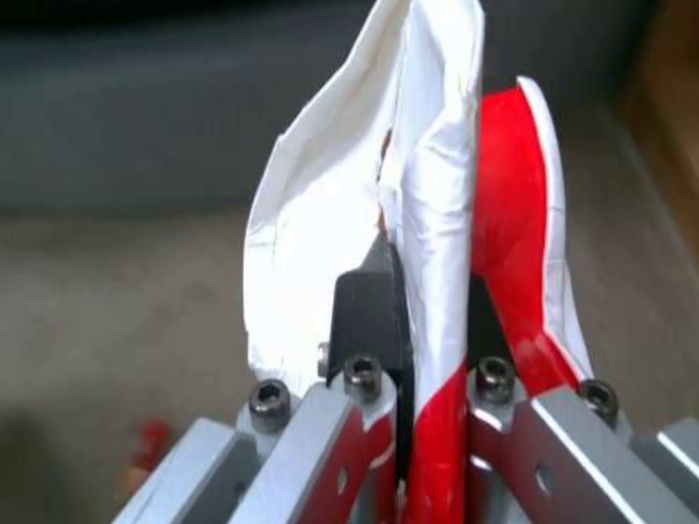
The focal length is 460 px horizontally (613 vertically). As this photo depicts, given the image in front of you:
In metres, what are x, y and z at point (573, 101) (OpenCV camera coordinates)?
(0.291, -0.156, 0.580)

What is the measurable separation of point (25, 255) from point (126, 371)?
196 mm

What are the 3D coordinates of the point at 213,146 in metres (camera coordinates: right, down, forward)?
(-0.143, -0.091, 0.485)

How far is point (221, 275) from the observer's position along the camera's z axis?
1.754 ft

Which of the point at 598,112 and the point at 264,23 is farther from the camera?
the point at 598,112

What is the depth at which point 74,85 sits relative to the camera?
1.443ft

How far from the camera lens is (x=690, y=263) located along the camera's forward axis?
505mm

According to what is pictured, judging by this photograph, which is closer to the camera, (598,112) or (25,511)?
(25,511)

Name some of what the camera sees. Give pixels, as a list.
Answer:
- crushed red-and-white paper cup (435, 169)

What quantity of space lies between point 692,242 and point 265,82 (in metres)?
0.49

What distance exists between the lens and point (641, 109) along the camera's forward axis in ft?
1.85

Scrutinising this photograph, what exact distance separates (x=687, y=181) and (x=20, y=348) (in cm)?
77.0

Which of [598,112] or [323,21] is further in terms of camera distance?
[598,112]

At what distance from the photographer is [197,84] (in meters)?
0.44

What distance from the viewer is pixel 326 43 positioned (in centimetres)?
42.3

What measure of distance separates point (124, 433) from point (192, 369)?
80 mm

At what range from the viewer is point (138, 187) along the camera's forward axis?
0.52 metres

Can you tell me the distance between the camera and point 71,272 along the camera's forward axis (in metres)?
0.55
